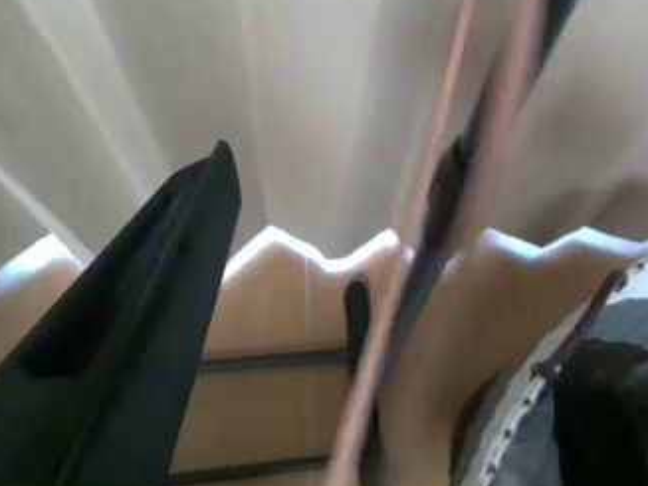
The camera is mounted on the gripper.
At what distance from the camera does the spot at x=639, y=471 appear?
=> I'd estimate 87.8 cm.
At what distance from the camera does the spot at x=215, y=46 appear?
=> I'd estimate 63.9 cm.
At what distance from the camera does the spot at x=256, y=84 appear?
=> I'd estimate 70.6 cm.
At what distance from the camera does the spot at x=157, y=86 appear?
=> I'd estimate 69.0 cm.
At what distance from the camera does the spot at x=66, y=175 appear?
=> I'd estimate 82.6 cm.
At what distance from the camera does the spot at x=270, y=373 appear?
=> I'd estimate 102.6 cm.
